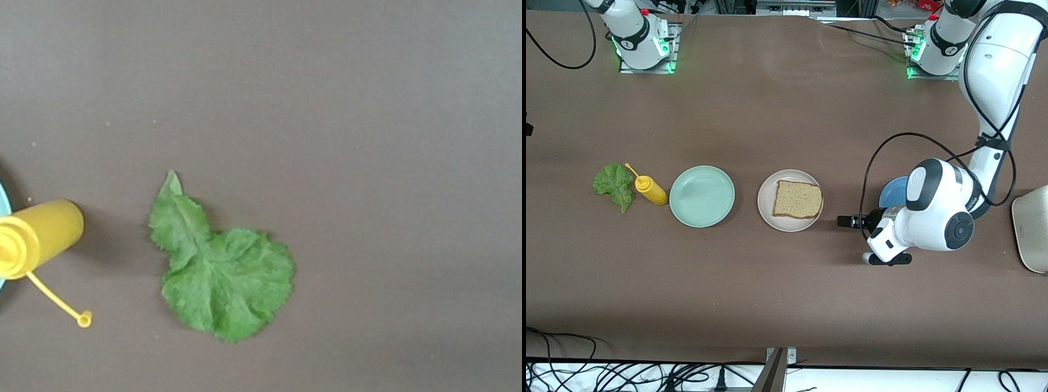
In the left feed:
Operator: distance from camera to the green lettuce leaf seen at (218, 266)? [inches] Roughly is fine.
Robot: 22
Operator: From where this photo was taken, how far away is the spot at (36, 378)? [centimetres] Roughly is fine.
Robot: 57
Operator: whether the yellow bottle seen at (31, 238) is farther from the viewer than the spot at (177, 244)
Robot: no
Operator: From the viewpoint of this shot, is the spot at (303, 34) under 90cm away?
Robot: yes
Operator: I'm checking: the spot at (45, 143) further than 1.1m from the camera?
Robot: no
